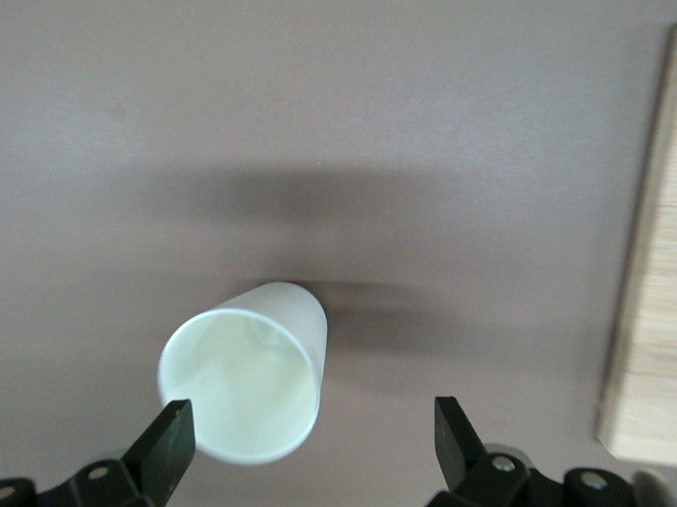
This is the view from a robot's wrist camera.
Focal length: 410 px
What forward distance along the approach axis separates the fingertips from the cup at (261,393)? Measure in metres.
The cup at (261,393) is 0.051m ahead.
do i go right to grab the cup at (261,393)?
nope
